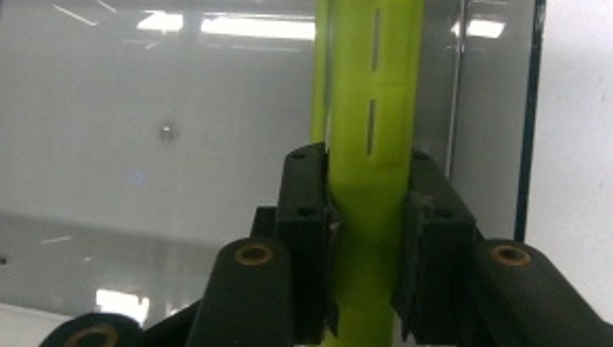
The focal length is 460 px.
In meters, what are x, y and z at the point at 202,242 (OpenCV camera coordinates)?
(-0.042, 0.028, 0.186)

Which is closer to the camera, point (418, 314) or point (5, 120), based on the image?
point (418, 314)

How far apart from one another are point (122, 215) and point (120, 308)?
3.9cm

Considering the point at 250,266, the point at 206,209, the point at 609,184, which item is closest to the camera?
the point at 250,266

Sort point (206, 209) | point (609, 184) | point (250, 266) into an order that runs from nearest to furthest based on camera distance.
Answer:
point (250, 266)
point (609, 184)
point (206, 209)

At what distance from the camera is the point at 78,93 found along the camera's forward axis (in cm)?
19.8

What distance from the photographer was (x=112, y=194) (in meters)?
0.19

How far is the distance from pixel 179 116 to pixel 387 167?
0.13 metres

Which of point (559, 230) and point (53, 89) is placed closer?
point (559, 230)

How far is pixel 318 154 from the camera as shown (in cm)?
10.5

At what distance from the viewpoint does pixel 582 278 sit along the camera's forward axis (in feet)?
0.52

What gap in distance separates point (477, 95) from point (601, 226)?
0.203 ft

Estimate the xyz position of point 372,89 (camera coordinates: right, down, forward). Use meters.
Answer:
(0.011, -0.014, 0.076)

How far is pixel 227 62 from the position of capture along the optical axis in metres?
0.18

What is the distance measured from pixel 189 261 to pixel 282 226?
12.3cm

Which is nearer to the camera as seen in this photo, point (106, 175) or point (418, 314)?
point (418, 314)

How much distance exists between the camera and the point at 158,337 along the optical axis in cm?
6.5

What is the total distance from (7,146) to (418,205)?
0.20 m

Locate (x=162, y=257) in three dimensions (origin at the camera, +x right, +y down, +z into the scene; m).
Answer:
(-0.059, 0.035, 0.190)

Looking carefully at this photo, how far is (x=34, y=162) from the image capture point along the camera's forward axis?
20.2 cm

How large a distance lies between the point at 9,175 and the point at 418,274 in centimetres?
20.0

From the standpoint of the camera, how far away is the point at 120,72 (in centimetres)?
19.3

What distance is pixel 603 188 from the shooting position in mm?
157
